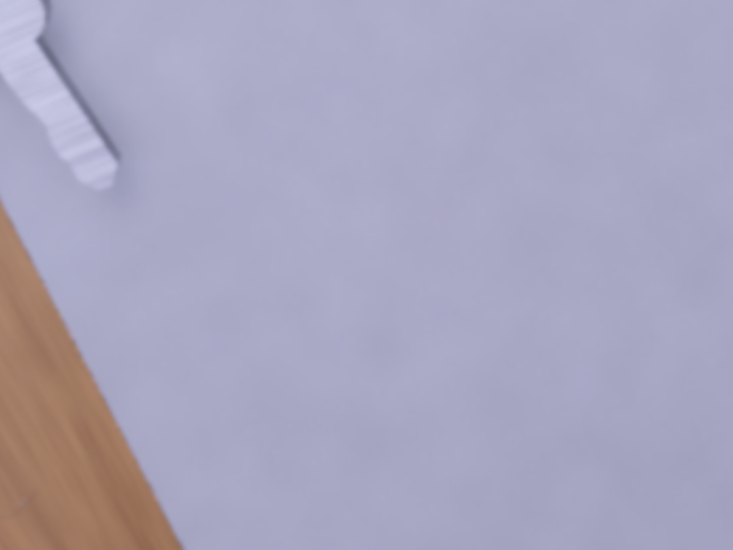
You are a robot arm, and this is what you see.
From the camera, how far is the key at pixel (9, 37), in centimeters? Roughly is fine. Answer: The camera is 20 centimeters from the key at pixel (9, 37).
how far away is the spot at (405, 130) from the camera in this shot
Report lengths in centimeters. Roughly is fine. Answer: The camera is 21 centimeters from the spot at (405, 130).
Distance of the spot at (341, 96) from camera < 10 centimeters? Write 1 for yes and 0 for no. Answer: 0
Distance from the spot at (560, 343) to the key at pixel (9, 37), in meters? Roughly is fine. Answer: That's roughly 0.11 meters.
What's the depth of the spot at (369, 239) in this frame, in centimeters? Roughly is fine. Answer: Approximately 23 centimeters.
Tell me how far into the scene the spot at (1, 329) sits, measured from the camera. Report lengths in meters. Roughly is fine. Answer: I'd say 0.24 meters.
